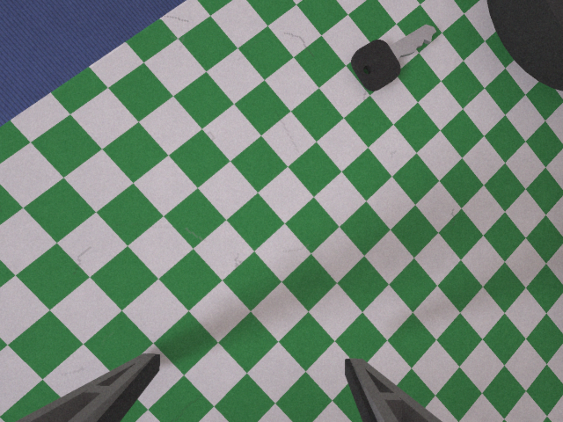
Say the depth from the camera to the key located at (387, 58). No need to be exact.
Roughly 14 cm
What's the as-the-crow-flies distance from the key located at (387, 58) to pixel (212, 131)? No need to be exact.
Roughly 9 cm
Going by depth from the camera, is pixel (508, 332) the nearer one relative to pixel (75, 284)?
Nope
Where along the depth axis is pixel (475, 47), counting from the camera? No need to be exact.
Roughly 15 cm
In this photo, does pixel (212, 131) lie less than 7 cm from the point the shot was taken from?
Nope
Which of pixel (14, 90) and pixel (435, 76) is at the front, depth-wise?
Pixel (435, 76)
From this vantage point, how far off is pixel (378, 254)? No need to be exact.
Roughly 14 cm
